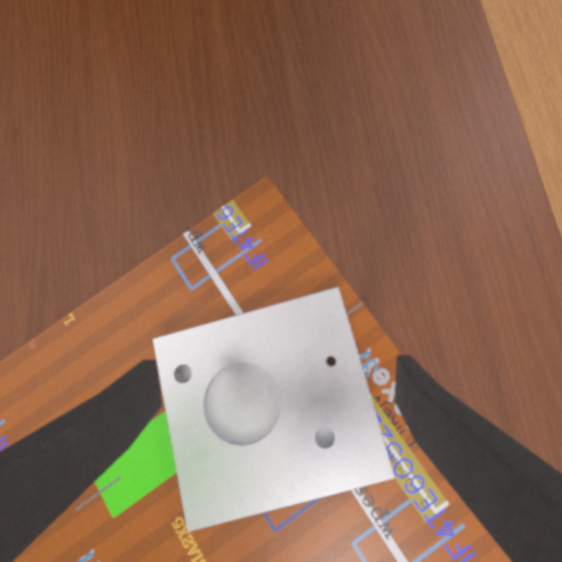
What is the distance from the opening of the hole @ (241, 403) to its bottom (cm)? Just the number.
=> 0.5
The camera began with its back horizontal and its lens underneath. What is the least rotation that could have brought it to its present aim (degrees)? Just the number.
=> 13
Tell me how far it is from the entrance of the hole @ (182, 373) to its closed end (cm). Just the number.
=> 0.8
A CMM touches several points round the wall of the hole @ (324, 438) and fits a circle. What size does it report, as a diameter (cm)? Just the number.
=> 0.9
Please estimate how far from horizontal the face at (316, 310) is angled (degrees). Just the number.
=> 0
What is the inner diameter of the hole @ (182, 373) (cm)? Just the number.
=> 1.0
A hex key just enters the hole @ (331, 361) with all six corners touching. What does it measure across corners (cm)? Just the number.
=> 0.5
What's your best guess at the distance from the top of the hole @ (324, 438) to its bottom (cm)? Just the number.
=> 0.5
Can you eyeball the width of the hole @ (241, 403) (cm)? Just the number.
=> 3.8
